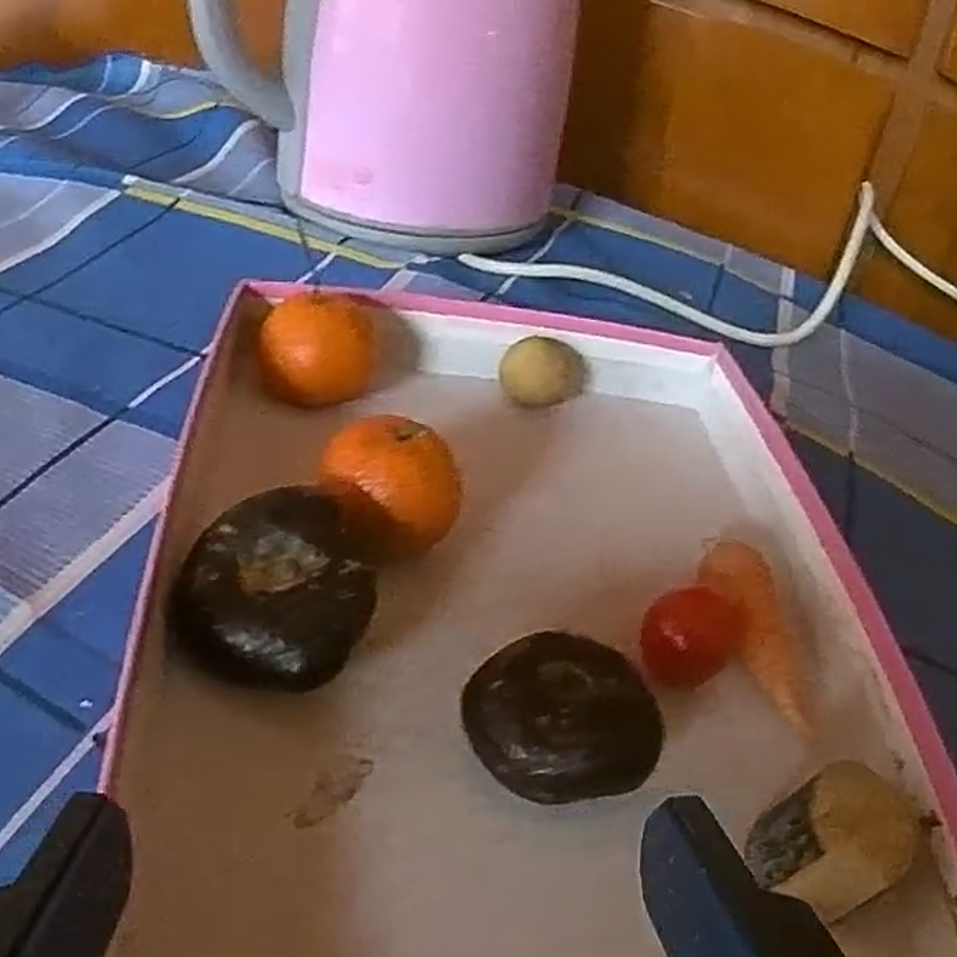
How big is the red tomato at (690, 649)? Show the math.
Real size ~ 2.7 cm
Edges: (690, 586), (690, 689)
Size in pixels = 689 - 586 = 103 px
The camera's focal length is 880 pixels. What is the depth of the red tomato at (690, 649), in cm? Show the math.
Distance from the camera = focal length * real size / size in pixels = 880 * 2.7 / 103 = 23.1 cm
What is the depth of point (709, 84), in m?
0.47
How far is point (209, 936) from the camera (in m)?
0.16
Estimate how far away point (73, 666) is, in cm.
20.6
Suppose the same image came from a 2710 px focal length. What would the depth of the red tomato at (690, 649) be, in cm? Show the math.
Distance from the camera = focal length * real size / size in pixels = 2710 * 2.7 / 103 = 71.0 cm
